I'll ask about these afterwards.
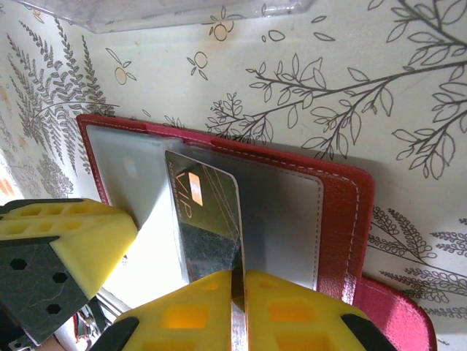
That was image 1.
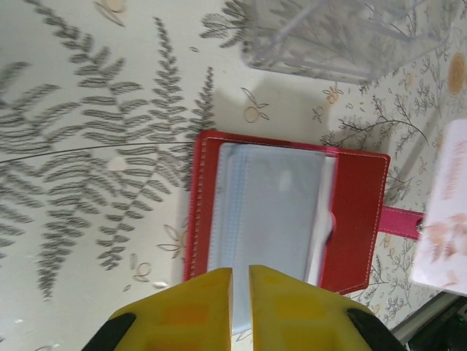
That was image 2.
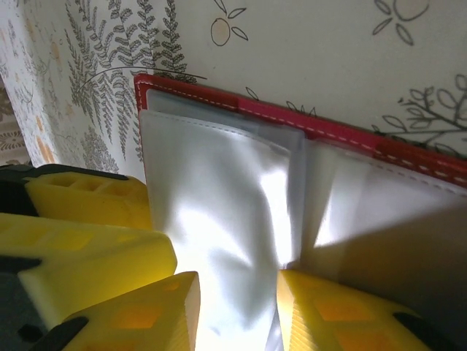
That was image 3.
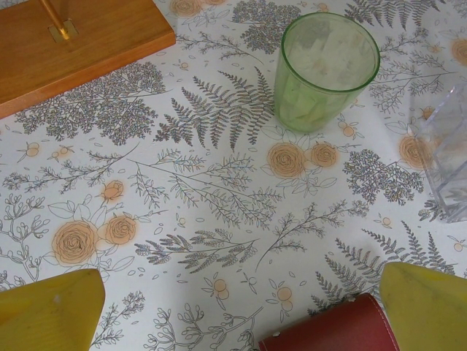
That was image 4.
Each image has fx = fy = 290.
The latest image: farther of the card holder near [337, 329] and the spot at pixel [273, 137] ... the spot at pixel [273, 137]
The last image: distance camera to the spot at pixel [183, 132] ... 299 millimetres
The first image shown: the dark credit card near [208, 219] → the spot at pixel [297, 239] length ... 36 millimetres
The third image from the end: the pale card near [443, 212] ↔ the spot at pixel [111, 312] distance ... 154 millimetres
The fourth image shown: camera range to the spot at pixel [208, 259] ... 259 millimetres
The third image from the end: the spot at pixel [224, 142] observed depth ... 127 millimetres
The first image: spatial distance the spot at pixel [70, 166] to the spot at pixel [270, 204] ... 178 millimetres
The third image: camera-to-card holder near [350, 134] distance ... 67 millimetres
